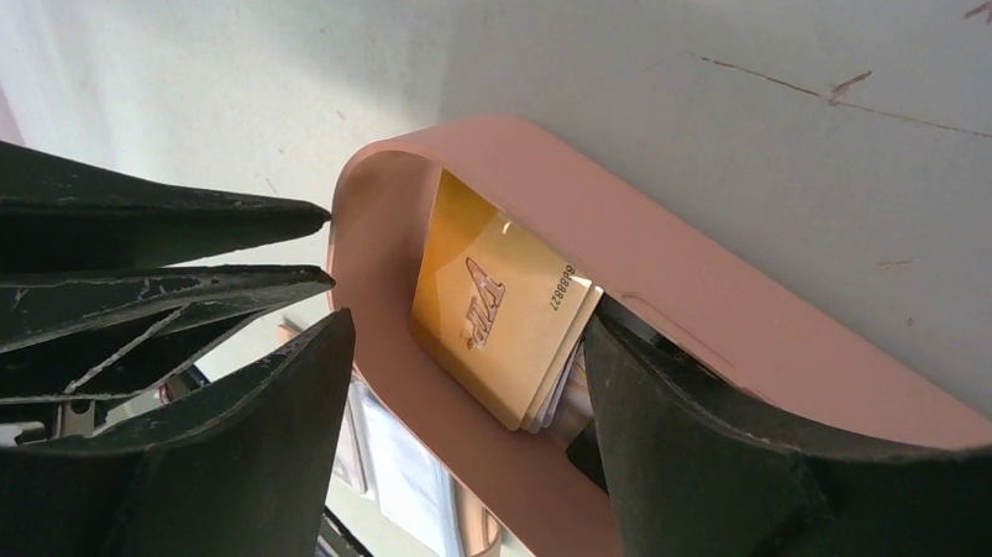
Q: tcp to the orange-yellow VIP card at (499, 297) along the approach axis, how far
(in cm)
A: 0.8 cm
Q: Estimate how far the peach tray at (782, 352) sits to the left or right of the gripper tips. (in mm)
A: 61 mm to the right
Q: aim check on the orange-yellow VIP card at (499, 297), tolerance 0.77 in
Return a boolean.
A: true
